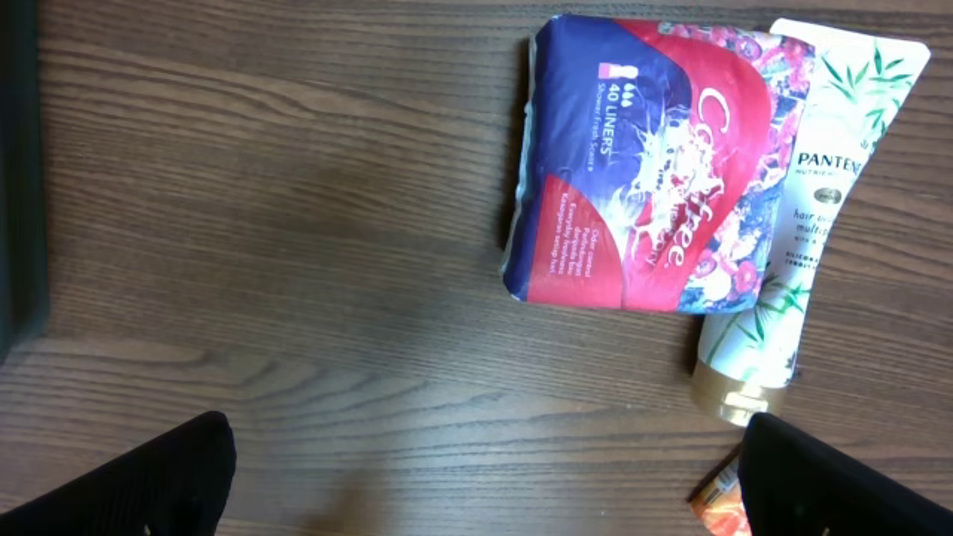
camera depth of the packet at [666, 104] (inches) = 8.2
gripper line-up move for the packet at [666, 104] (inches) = 3.2 right, 1.7 up
